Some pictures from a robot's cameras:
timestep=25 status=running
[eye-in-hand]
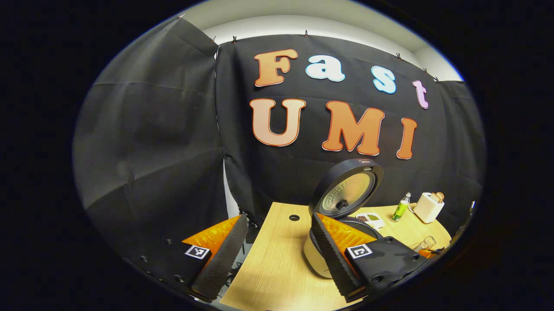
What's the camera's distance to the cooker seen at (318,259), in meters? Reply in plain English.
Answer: Looks like 0.278 metres.
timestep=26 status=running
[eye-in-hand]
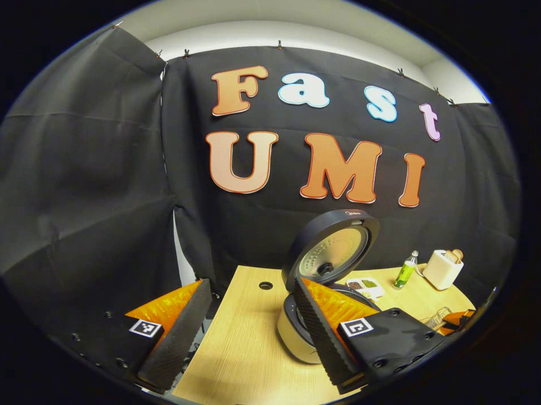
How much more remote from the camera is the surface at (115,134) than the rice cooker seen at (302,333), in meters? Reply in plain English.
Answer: Roughly 0.163 metres.
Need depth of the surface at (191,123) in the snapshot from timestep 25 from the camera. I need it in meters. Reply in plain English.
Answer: Depth: 0.603 metres.
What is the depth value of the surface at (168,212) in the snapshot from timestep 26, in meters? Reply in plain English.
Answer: 0.824 metres or so.
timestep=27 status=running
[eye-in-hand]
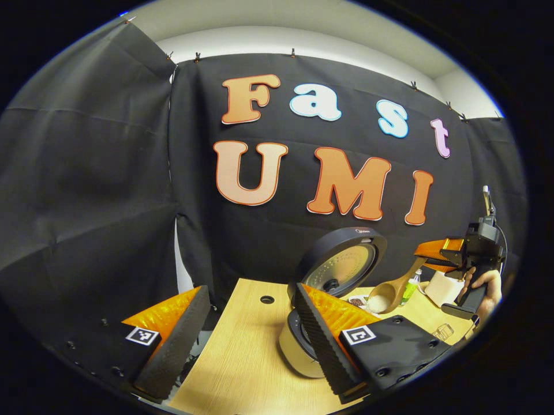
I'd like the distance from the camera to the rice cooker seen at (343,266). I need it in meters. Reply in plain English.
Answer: Somewhere near 0.398 metres.
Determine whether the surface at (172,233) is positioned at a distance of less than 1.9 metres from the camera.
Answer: Yes
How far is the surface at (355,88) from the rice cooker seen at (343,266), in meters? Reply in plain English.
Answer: Somewhere around 0.909 metres.
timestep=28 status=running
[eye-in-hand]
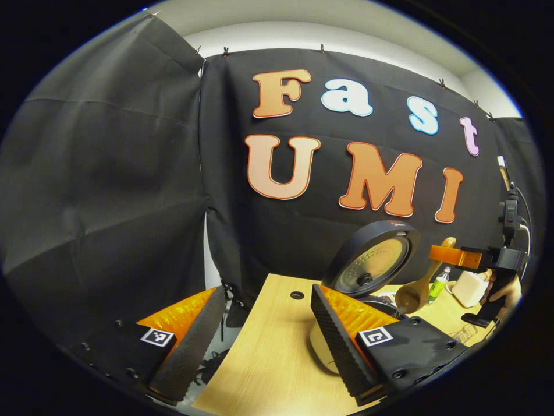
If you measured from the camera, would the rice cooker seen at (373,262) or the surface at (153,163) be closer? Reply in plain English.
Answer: The rice cooker seen at (373,262) is nearer the lens.
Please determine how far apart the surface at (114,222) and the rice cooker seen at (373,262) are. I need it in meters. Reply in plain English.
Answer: Around 0.695 metres.
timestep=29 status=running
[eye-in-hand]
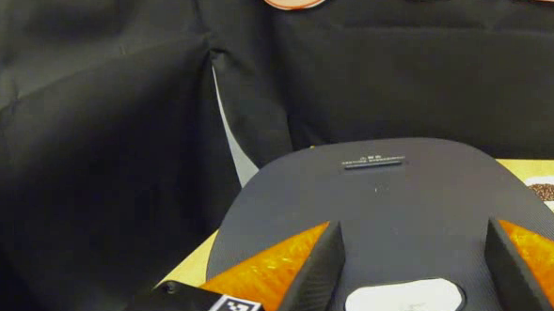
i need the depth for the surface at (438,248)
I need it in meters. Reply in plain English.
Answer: 0.144 metres or so.
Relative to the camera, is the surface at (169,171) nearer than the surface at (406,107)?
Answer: No
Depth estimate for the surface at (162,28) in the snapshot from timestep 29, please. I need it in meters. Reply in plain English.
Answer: Maybe 0.782 metres.
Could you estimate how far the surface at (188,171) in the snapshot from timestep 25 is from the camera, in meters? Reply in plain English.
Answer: Close to 0.584 metres.
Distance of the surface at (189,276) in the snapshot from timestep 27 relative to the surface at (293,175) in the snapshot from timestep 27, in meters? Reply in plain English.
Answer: 0.885 metres
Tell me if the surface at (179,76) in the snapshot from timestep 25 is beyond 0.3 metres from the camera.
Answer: Yes
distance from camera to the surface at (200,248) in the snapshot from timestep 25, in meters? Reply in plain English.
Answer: It's about 0.068 metres away.
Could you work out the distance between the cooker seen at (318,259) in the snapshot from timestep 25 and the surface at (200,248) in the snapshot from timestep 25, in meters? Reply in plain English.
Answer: It's about 0.374 metres.
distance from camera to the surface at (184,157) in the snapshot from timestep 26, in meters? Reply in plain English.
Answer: Around 0.817 metres.
